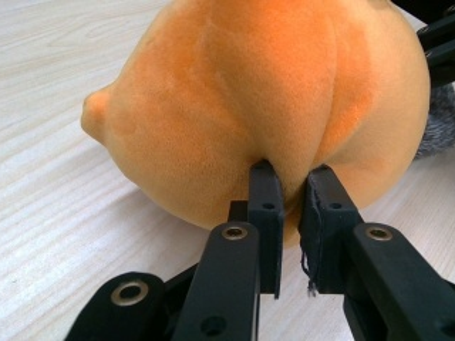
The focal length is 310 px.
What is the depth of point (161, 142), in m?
0.10
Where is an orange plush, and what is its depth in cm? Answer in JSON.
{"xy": [279, 81], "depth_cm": 8.0}
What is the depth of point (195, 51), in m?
0.09
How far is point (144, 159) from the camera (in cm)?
10.2
